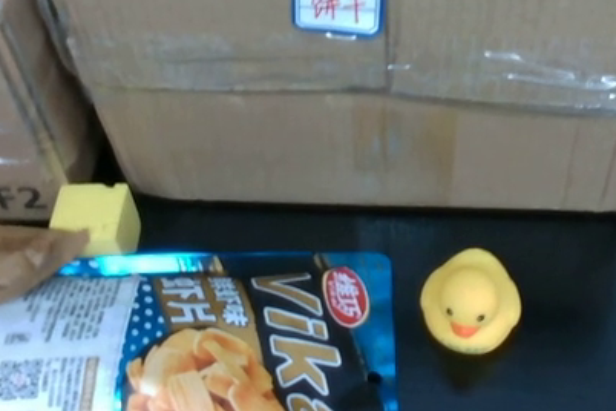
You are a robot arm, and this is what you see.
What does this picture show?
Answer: It shows a snack bag, a rubber duck and a yellow block on a dark surface in front of cardboard boxes.
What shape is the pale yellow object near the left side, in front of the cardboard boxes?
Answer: It is a blocky shape, roughly like a cube.
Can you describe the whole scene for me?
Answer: A shiny snack bag, a yellow rubber duck and a pale yellow block sit on a black surface. Large taped cardboard boxes stand behind them, and a bit of something brown pokes in at the left edge.
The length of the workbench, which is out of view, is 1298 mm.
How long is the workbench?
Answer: The workbench is 1298 mm long.
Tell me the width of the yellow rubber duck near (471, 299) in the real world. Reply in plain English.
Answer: Around 4.7 cm across.
